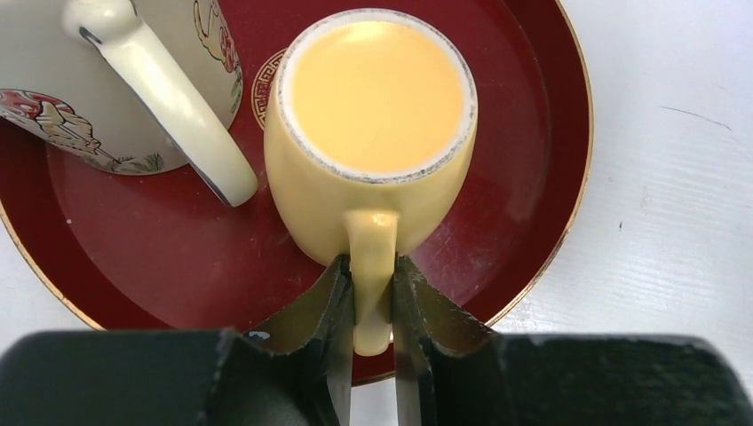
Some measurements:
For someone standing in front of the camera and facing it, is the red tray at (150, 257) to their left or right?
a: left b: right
b
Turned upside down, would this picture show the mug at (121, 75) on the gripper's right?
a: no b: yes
b
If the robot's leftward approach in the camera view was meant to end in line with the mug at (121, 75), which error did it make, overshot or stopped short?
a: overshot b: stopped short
b
